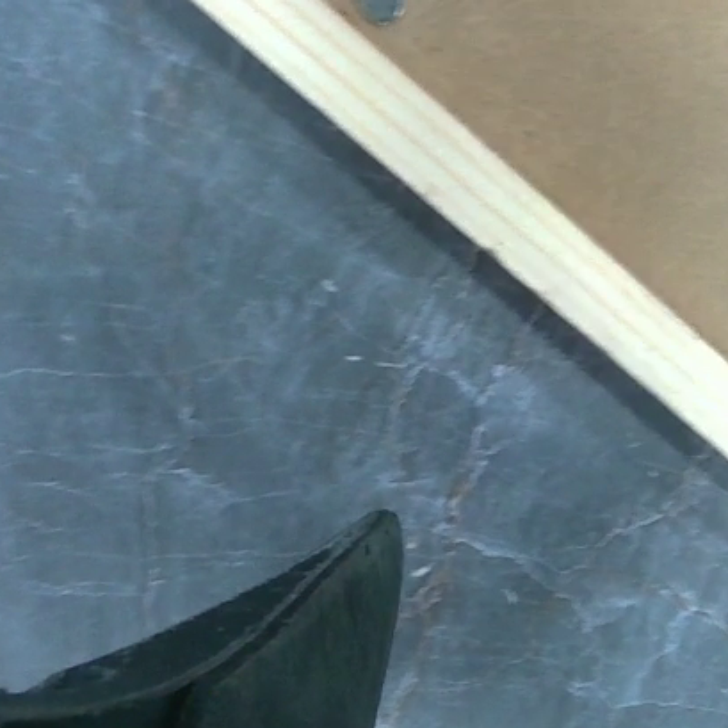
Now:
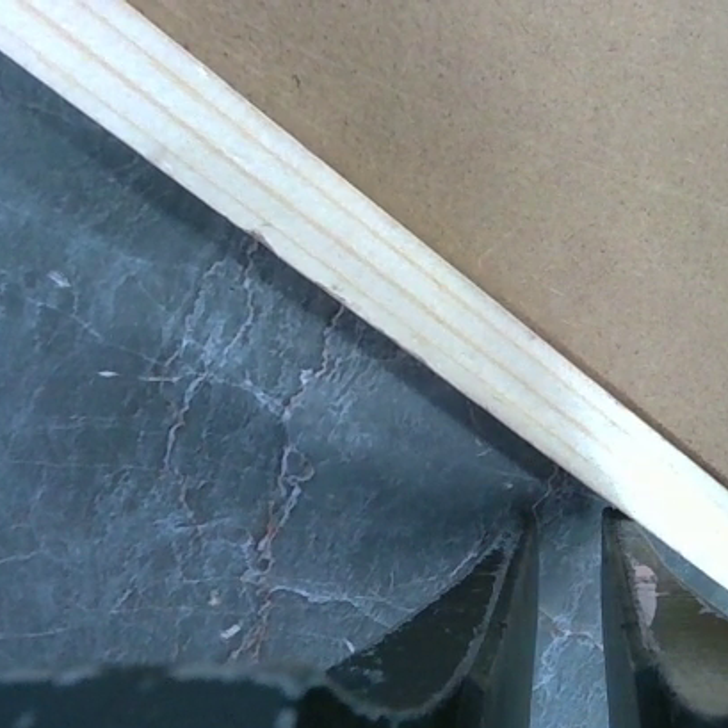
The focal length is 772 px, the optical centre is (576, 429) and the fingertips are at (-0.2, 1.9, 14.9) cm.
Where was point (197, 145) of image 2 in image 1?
[455, 185]
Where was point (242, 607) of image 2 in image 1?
[432, 553]
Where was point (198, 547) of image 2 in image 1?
[403, 500]
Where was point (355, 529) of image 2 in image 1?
[524, 498]
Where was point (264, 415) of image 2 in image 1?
[464, 399]
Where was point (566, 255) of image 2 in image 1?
out of view
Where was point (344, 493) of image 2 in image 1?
[518, 468]
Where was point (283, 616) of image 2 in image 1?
[462, 564]
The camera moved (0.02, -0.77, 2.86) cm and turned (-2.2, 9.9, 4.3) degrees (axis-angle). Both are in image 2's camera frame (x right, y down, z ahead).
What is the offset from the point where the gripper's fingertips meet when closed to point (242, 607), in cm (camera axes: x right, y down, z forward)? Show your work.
In image 1: (432, 553)
Lens distortion: small
With the camera's turn undone = (432, 553) rotated by (2.2, -9.9, -4.3) degrees = (299, 544)
Disparity in y = 544 - 607 = -63 px
Pixels from centre = 544 - 429 = 115 px
Depth = (focal length * move down - pixels from centre * move ahead) / disparity = (772 * (-0.77) - 115 * 2.86) / (-63) = (-594.44 - 328.9) / (-63) = -923.34 / (-63) = 14.7 cm
Right of the camera = (x - centre x) * depth / focal length = (242 - 576) * 14.7 / 772 = -6.4 cm
Down from the camera = (y - centre y) * depth / focal length = (607 - 429) * 14.7 / 772 = 3.4 cm
Offset = (right, down, depth) - fingertips = (-6.4, 3.4, 14.7) - (-0.2, 1.9, 14.9) = (-6.2, 1.5, -0.2) cm
Between the fingers? no
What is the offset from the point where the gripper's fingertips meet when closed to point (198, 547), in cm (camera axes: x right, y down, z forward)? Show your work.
In image 1: (403, 500)
Lens distortion: small
With the camera's turn undone = (403, 500) rotated by (2.2, -9.9, -4.3) degrees = (262, 492)
Disparity in x = 262 - 198 = 64 px
Pixels from centre = 262 - 576 = -314 px
Depth = (focal length * move right - pixels from centre * move ahead) / disparity = (772 * 0.02 - (-314) * 2.86) / 64 = (15.44 - (-898.04)) / 64 = 913.48 / 64 = 14.3 cm
Right of the camera = (x - centre x) * depth / focal length = (198 - 576) * 14.3 / 772 = -7.0 cm
Down from the camera = (y - centre y) * depth / focal length = (547 - 429) * 14.3 / 772 = 2.2 cm
Offset = (right, down, depth) - fingertips = (-7.0, 2.2, 14.3) - (-0.2, 1.9, 14.9) = (-6.8, 0.3, -0.6) cm
Between the fingers? no
